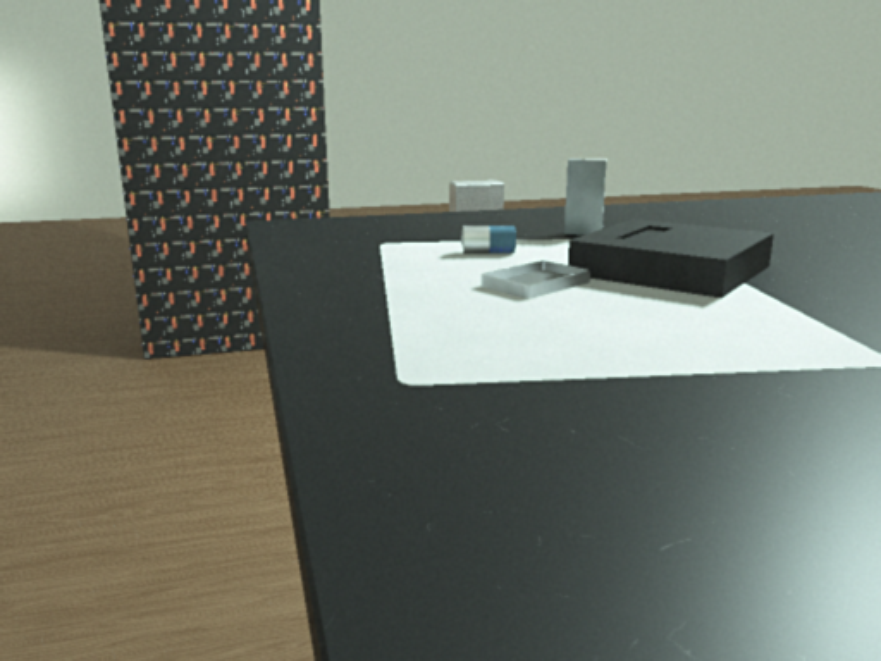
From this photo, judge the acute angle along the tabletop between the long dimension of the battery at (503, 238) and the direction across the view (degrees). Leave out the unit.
2
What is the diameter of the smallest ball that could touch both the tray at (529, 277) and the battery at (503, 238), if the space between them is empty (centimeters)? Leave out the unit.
6.7
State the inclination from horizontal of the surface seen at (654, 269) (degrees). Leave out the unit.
90
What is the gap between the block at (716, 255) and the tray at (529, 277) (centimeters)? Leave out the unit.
0.5
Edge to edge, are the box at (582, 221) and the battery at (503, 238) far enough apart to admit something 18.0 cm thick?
no
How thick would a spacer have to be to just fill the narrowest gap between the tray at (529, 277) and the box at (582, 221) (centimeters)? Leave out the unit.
18.0
